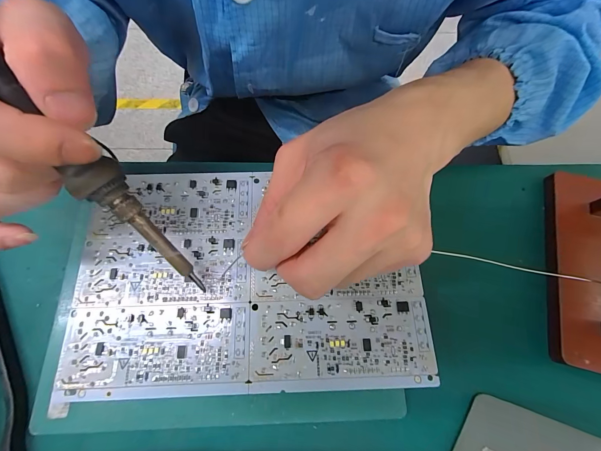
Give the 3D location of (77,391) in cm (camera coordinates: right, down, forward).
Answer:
(-12.1, 9.0, 15.4)

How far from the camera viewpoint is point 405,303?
0.174 meters

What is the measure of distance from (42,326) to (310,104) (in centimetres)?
35.3

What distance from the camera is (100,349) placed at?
16.1 cm

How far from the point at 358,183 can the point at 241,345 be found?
0.116 metres

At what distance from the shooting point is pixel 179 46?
0.359 metres

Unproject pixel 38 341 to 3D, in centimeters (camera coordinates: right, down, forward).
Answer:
(-16.6, 7.4, 18.0)

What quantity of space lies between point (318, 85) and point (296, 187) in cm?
23.1

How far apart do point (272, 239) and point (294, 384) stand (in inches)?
3.46

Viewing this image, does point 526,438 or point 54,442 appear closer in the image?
point 526,438

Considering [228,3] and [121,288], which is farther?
[228,3]

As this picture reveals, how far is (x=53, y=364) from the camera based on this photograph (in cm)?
17.6

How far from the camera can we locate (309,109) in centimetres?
38.5

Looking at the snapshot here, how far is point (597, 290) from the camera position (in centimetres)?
20.0

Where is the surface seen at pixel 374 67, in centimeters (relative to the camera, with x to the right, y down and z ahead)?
(7.6, -16.2, 29.3)

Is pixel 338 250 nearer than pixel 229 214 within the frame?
Yes

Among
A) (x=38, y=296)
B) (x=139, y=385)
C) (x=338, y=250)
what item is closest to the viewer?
(x=338, y=250)

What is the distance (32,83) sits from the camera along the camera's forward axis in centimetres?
10.6

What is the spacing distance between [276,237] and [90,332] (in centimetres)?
12.9

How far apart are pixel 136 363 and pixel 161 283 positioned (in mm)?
44

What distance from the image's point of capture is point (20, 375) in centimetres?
17.5

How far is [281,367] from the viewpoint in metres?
0.162

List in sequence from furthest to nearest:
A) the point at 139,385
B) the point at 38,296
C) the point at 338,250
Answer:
the point at 38,296, the point at 139,385, the point at 338,250
